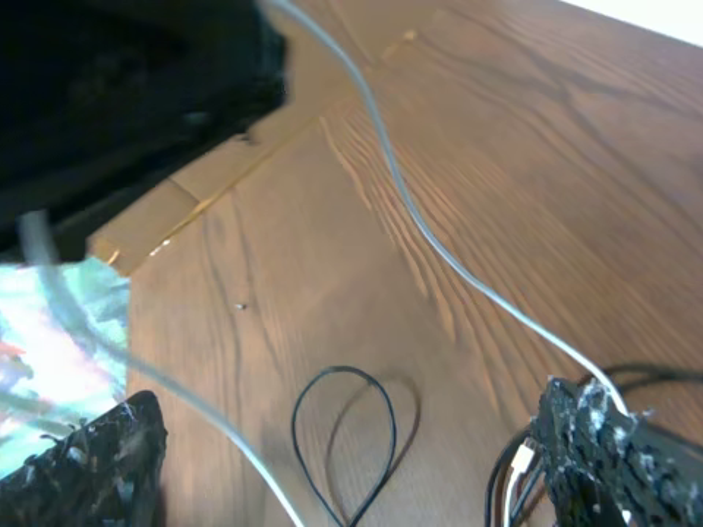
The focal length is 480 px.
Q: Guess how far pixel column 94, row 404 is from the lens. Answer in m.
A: The distance between the lens and pixel column 94, row 404 is 1.098 m.
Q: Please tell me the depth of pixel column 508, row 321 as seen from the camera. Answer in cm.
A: Along the camera's viewing axis, pixel column 508, row 321 is 41.7 cm out.
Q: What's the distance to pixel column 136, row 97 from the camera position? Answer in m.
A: The range from the camera to pixel column 136, row 97 is 0.082 m.
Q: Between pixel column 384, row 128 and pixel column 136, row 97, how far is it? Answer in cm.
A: Going straight from pixel column 136, row 97 to pixel column 384, row 128 covers 62.3 cm.
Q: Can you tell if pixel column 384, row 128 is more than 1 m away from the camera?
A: no
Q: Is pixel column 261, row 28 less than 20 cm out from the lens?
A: yes
